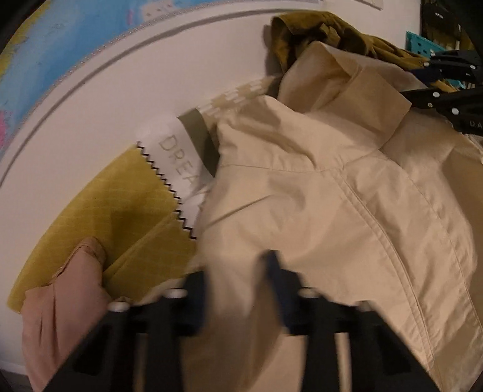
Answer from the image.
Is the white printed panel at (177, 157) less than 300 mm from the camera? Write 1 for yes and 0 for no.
1
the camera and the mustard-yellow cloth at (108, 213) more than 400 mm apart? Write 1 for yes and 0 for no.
0
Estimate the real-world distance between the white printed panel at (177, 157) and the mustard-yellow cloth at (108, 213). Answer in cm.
approx 11.6 cm
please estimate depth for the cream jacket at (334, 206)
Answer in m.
I'd say 0.141 m.
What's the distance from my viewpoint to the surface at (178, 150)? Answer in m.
About 0.222 m from the camera.
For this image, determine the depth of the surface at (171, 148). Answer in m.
It's about 0.219 m away.
